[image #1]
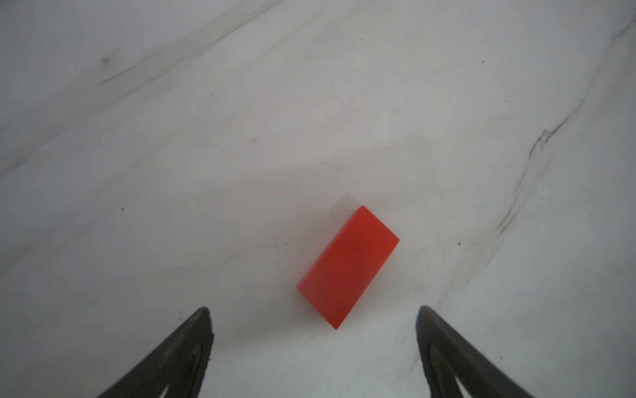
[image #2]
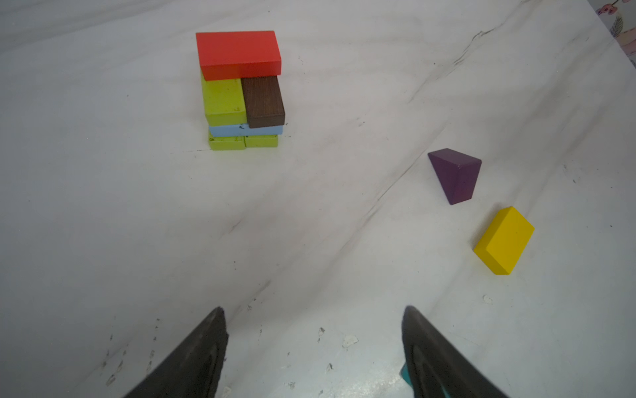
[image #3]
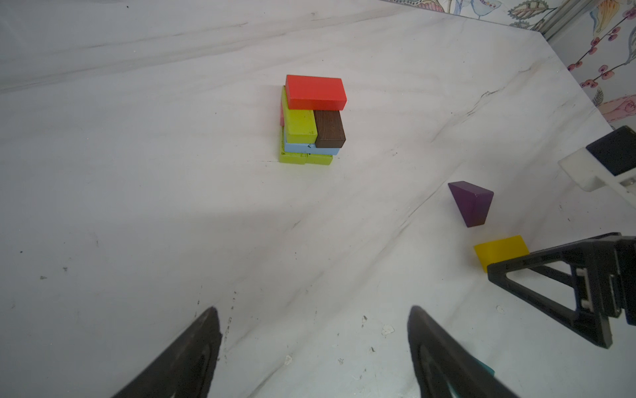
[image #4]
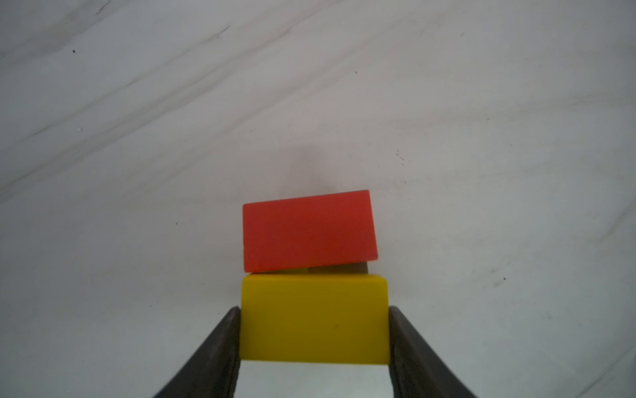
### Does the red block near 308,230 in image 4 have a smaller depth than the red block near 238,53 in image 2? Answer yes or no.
yes

